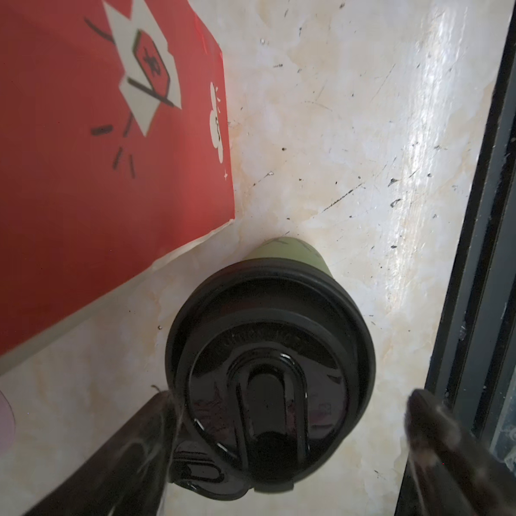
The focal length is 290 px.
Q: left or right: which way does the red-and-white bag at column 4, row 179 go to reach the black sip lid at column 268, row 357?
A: right
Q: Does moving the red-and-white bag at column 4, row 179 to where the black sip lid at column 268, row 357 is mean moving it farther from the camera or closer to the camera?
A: farther
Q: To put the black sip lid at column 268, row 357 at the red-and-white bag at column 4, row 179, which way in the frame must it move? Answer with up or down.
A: up
